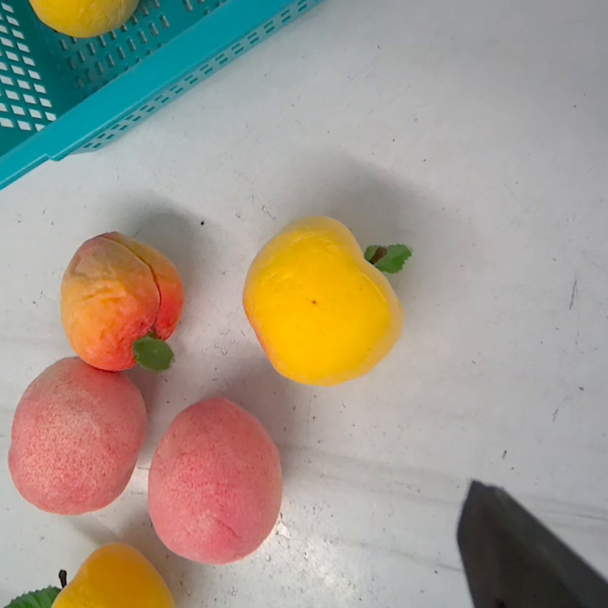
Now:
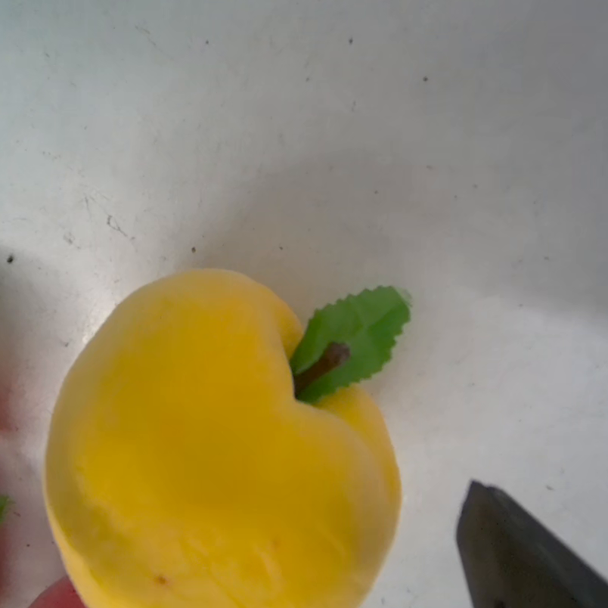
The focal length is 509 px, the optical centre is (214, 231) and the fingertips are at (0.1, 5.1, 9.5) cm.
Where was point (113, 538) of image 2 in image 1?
[294, 286]
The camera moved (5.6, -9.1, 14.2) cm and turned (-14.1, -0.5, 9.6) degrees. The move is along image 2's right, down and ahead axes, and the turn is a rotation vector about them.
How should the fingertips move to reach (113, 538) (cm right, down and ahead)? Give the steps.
Match in image 1: (294, 286)
Lens distortion: small
With the camera's turn undone = (294, 286) rotated by (14.1, 0.5, -9.6) degrees = (297, 146)
Shift in y = 146 - 538 = -392 px
Pixels from centre = 146 - 231 = -85 px
Depth = (focal length × move down - pixels from centre × move ahead) / shift = (509 × (-9.1) - (-85) × 14.2) / (-392) = (-4631.9 - (-1207)) / (-392) = -3424.9 / (-392) = 8.7 cm
Right of the camera ≈ -1.7 cm
Down from the camera ≈ 4.9 cm
Offset = (right, down, depth) - fingertips = (-1.7, 4.9, 8.7) - (0.1, 5.1, 9.5) = (-1.8, -0.2, -0.8) cm
Between the fingers? yes
